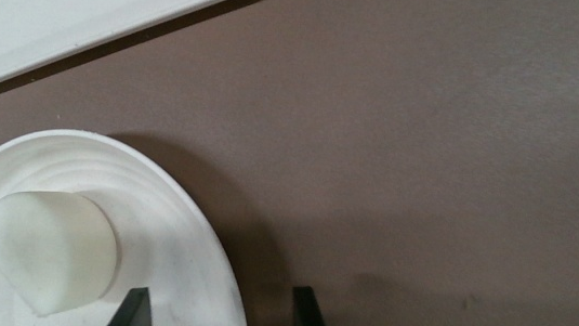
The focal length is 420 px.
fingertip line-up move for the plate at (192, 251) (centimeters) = left 1.4, then up 1.3
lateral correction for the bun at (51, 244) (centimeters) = left 7.0
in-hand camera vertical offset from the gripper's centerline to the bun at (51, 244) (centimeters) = up 2.2
